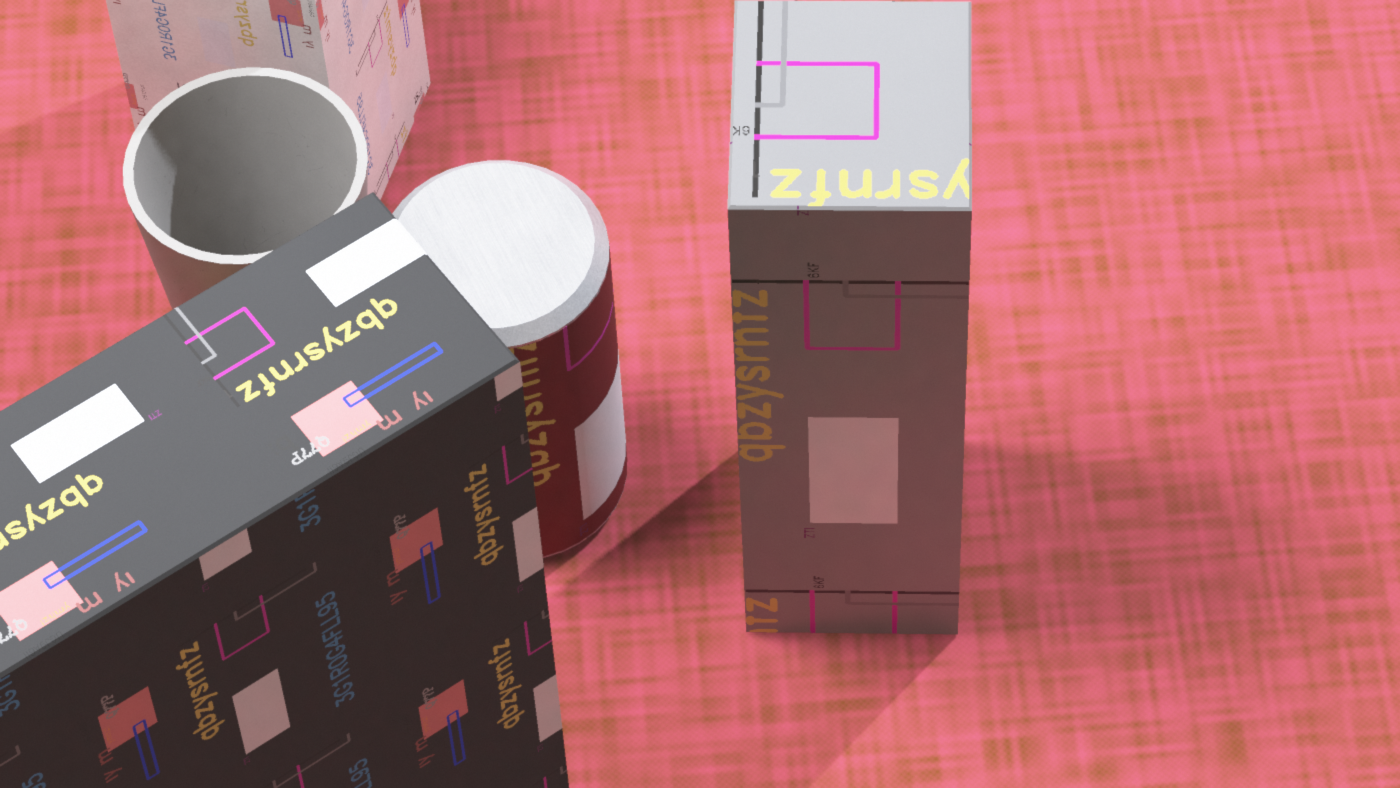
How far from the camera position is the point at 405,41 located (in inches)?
55.28

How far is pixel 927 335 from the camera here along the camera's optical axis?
1.192m

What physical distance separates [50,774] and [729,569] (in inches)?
14.56

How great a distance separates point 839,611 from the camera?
4.308ft

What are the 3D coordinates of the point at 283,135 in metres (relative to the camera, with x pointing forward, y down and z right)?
(1.327, -0.078, -0.125)

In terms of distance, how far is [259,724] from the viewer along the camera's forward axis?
3.438ft

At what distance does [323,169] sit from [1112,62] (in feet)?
0.901

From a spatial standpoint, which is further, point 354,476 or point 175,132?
point 175,132

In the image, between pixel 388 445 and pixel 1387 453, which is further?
pixel 1387 453

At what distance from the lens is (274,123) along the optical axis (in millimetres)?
1323

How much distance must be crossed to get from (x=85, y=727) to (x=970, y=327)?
1.494 feet

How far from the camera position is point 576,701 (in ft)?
4.312

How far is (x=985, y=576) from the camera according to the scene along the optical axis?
52.52 inches

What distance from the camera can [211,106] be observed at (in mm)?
1314

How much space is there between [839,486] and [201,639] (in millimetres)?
296

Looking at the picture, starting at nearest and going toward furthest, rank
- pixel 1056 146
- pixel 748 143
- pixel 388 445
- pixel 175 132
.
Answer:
pixel 388 445 → pixel 748 143 → pixel 175 132 → pixel 1056 146

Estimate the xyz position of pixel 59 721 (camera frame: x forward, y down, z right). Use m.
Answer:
(0.991, 0.073, -0.144)

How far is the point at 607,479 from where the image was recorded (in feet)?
4.359

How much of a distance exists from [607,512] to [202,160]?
162 millimetres

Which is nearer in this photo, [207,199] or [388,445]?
[388,445]

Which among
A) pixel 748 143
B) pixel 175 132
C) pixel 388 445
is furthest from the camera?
pixel 175 132

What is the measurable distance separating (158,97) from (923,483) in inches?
11.14

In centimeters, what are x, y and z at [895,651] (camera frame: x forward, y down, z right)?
(132.0, 7.7, 5.8)
